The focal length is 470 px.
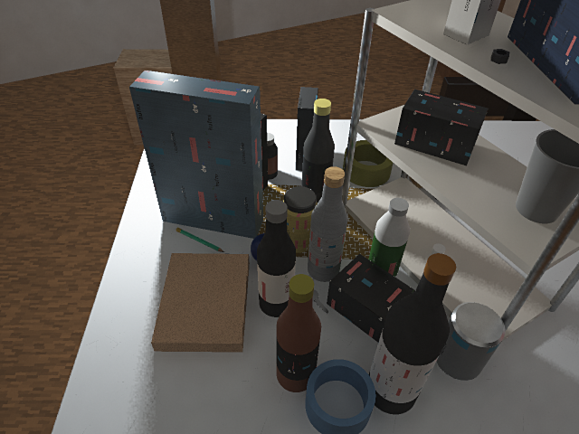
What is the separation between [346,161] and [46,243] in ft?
5.745

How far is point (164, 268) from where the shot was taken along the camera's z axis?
2.816 feet

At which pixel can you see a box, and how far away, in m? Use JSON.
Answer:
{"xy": [304, 120], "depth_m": 0.966}

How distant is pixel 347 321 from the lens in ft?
2.587

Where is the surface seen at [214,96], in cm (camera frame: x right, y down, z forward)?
(-11.4, -18.4, 71.2)

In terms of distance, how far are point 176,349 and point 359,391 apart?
289 millimetres

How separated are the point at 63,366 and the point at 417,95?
159.4 cm

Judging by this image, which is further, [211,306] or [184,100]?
[211,306]

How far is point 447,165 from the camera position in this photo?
74.9cm

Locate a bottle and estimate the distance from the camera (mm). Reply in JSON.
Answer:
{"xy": [298, 336], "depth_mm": 596}

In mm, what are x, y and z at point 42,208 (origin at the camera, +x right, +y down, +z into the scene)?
(-1205, -42, 2285)

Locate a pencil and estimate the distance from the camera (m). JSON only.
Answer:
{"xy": [199, 240], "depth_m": 0.899}

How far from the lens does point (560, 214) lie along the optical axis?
65.6cm

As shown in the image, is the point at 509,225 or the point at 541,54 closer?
the point at 541,54

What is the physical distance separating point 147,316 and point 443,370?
0.487m

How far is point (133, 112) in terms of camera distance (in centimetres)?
249.7

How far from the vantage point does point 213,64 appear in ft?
7.451

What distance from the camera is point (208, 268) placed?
0.825 metres

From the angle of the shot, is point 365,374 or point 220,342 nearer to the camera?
point 365,374

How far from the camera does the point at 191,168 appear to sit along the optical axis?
2.687ft
